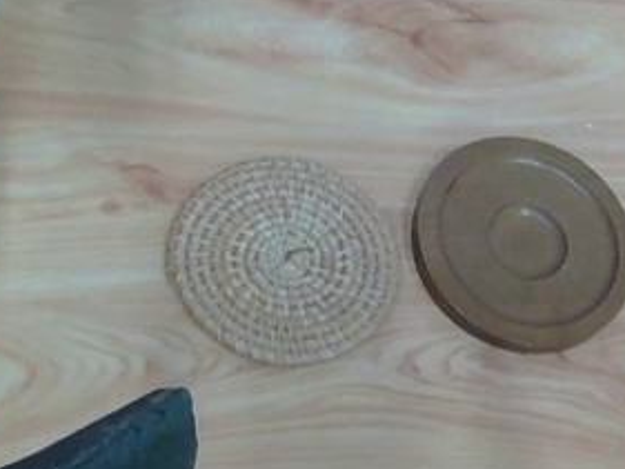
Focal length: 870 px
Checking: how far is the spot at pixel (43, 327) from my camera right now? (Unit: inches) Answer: From the viewpoint of this photo, the spot at pixel (43, 327) is 14.3 inches away.
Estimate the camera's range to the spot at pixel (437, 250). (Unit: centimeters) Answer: The depth of the spot at pixel (437, 250) is 39.1 centimeters.
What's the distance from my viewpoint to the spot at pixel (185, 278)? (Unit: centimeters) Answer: In camera coordinates, the spot at pixel (185, 278) has a depth of 37.5 centimeters.
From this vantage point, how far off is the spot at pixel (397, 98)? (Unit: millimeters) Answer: Looking through the camera, the spot at pixel (397, 98) is about 438 millimeters away.
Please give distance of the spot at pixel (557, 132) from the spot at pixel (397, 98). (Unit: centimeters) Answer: The actual distance between the spot at pixel (557, 132) and the spot at pixel (397, 98) is close to 8.5 centimeters.
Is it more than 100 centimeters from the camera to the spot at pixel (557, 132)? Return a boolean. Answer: False
